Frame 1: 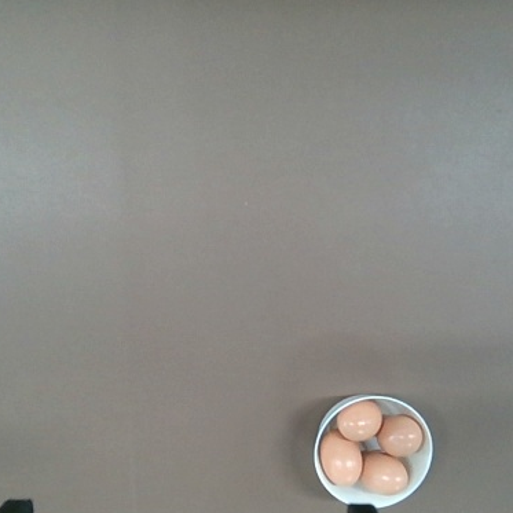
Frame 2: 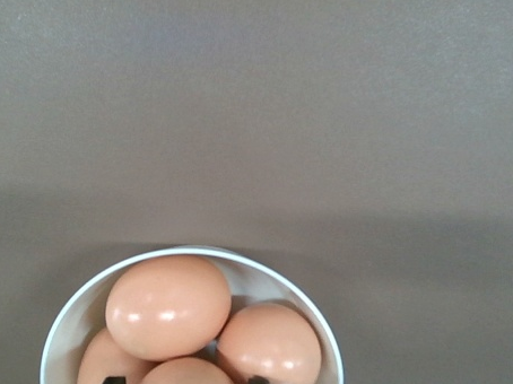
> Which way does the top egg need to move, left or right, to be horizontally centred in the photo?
right
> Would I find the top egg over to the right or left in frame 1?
right
